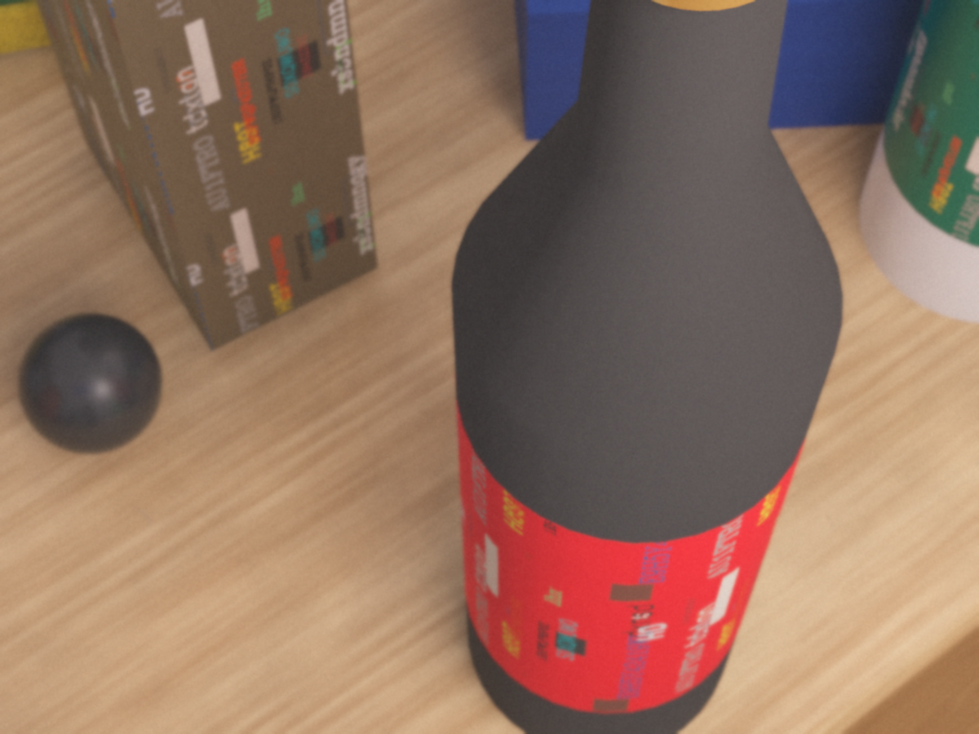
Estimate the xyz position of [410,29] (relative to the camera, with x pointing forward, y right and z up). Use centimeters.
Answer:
(60.2, -2.8, 11.9)

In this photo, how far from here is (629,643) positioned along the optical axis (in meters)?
0.40

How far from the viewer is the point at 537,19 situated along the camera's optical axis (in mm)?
524

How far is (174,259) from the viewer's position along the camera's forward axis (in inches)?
20.16

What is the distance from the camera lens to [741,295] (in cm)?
29.3

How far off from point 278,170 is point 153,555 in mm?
120

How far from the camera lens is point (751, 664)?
48.8 centimetres

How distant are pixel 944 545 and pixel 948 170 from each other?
0.362ft

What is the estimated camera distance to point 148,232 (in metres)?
0.54

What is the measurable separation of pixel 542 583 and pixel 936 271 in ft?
0.70

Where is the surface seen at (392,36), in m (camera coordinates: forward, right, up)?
(0.600, -0.034, 0.117)

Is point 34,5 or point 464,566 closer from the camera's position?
point 464,566

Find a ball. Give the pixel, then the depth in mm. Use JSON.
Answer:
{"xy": [90, 383], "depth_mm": 488}

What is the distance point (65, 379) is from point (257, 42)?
11.9cm

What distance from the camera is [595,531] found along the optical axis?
0.34 meters

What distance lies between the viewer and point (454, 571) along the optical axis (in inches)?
19.76

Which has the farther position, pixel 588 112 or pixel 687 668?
pixel 687 668

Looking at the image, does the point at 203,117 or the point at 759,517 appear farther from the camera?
the point at 203,117
